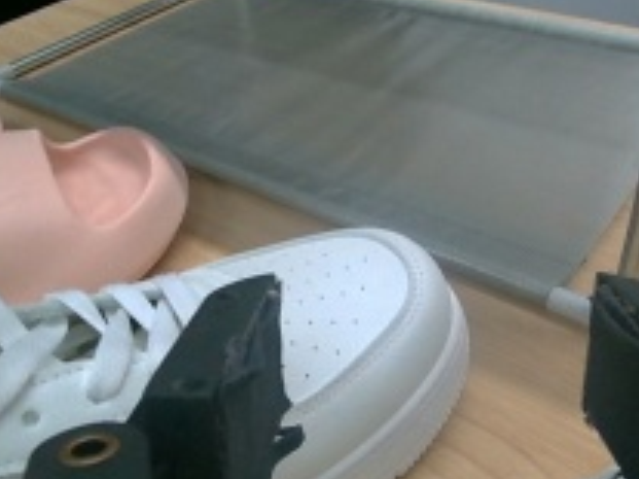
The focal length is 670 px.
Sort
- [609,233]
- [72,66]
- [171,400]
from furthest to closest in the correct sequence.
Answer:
[72,66], [609,233], [171,400]

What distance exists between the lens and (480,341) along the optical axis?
0.883ft

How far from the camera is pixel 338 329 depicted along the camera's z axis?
0.681ft

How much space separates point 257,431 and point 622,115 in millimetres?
363

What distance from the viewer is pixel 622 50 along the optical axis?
443 mm

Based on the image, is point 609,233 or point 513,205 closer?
point 609,233

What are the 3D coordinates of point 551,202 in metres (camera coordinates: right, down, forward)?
(0.116, -0.019, 0.329)

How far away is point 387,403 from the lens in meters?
0.205

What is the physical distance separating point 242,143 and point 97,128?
102mm

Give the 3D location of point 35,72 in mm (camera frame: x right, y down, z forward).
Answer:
(-213, -125, 537)

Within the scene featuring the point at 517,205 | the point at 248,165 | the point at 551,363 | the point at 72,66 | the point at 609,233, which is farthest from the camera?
the point at 72,66

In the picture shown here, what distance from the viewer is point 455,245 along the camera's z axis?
31.4 cm

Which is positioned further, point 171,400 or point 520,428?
point 520,428

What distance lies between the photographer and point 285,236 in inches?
13.45

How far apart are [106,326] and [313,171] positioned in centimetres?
20.6

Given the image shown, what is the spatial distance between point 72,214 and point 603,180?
10.10 inches

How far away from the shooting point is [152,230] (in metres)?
0.321

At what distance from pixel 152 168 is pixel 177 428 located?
274 millimetres

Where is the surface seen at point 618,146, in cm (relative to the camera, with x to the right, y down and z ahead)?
(16.4, -5.1, 35.9)

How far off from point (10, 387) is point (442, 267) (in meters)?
0.197

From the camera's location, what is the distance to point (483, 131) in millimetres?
388

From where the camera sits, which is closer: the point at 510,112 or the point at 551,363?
the point at 551,363

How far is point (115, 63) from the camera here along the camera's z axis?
1.744 feet
